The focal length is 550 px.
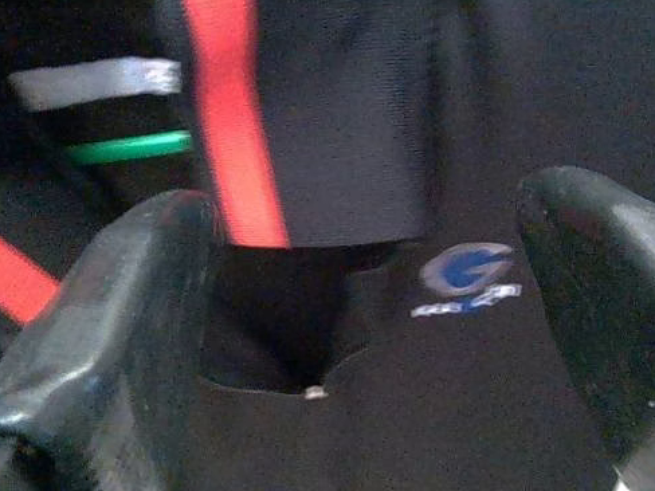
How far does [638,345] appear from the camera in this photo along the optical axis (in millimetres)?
67

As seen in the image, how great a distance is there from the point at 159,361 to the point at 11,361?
1.6cm

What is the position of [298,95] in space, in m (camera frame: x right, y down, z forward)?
(-0.006, -0.033, 0.120)

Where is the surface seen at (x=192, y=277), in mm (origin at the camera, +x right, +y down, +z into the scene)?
(-20, 5, 82)

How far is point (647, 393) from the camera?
66mm

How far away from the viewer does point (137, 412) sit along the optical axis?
2.50 inches

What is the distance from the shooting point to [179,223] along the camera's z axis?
8.1 cm

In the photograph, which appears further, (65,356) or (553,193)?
(553,193)

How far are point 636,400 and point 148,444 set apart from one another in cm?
6.1

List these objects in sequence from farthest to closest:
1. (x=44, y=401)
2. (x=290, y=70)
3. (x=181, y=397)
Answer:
(x=290, y=70) > (x=181, y=397) > (x=44, y=401)

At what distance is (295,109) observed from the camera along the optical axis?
4.79 inches

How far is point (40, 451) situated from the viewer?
0.06 metres

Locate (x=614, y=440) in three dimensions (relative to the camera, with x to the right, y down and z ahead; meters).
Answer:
(0.039, 0.026, 0.073)

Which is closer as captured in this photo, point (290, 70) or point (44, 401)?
point (44, 401)

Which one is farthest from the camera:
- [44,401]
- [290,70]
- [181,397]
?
[290,70]

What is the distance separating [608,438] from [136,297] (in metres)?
0.07

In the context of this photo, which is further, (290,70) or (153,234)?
(290,70)

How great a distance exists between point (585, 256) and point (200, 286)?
2.28 inches

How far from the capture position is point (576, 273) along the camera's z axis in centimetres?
8.0

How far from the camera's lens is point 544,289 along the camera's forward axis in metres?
0.09

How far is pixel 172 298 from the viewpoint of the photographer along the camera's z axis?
0.238 feet

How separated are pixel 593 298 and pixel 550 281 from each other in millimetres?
13
